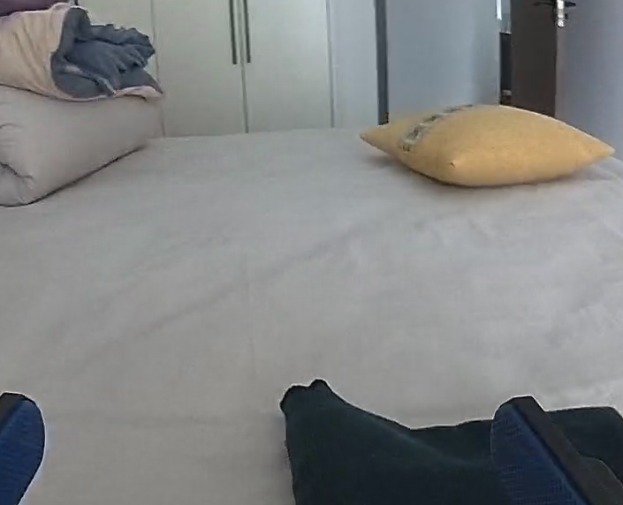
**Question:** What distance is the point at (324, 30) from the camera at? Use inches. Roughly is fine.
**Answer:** Approximately 96 inches.

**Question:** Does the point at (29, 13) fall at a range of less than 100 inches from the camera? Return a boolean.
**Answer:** True

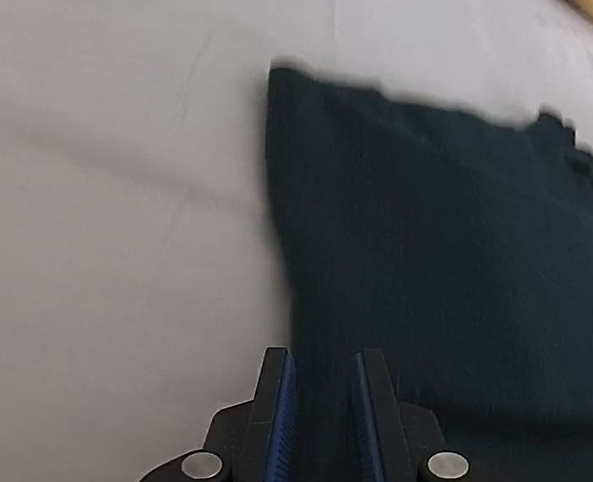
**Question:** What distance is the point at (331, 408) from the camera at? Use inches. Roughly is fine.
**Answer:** Approximately 7 inches.

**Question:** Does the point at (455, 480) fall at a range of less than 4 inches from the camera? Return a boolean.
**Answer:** True

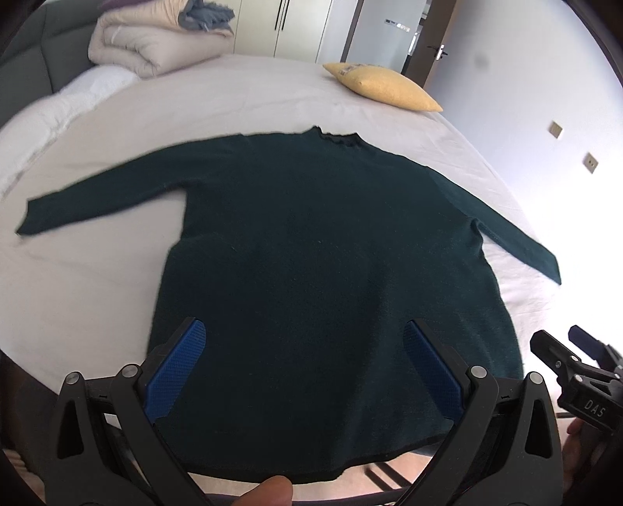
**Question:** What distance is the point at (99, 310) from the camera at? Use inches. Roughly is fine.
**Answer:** Approximately 10 inches.

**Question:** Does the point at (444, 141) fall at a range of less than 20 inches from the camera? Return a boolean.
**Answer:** False

